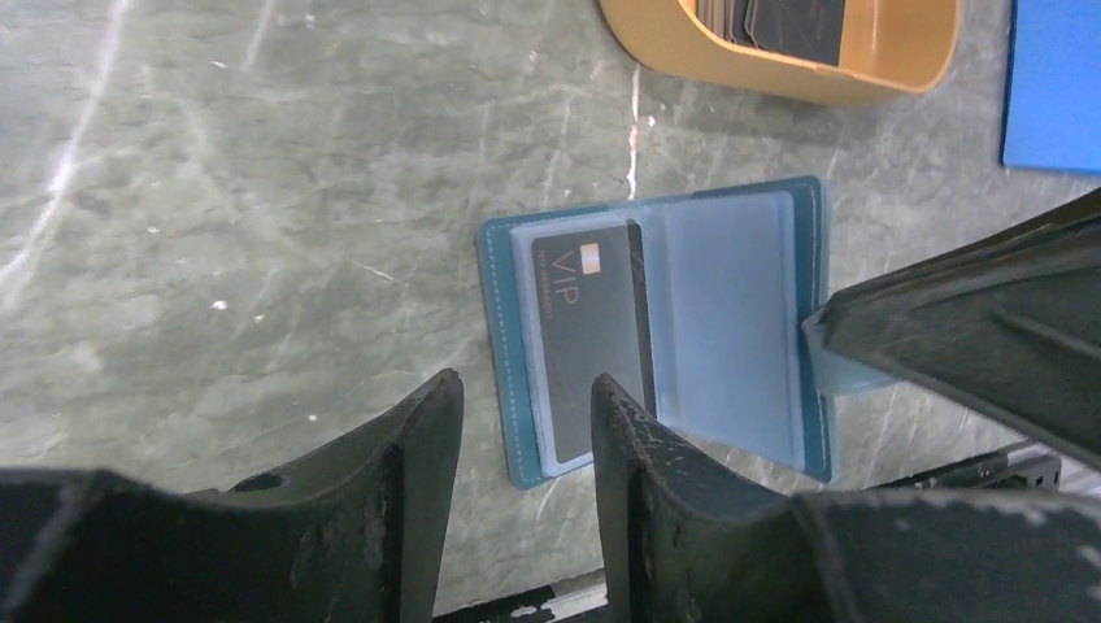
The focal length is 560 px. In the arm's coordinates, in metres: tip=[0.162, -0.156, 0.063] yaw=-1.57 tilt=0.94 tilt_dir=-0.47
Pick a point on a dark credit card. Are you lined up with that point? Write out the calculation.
Dark credit card: pixel (590, 275)
Going straight down, the gripper lands at: (443, 350)
Error right in the image ≈ 0.054 m
Error up in the image ≈ 0.027 m
Image right, in the arm's axes = (cos(yaw), sin(yaw)) = (cos(-1.57), sin(-1.57)) = (0.001, -1.000)
Image up, in the arm's axes = (-sin(yaw), cos(yaw)) = (1.000, 0.001)
Move = error right · image right + error up · image up = 0.054 · (0.001, -1.000) + 0.027 · (1.000, 0.001) = (0.027, -0.054) m
New position = tip + move = (0.162, -0.156) + (0.027, -0.054) = (0.189, -0.210) m
Length of the move = √(0.027² + (-0.054)²) = 0.060 m
Lined up (within 0.02 m)? 0.060 ≥ 0.02, so no
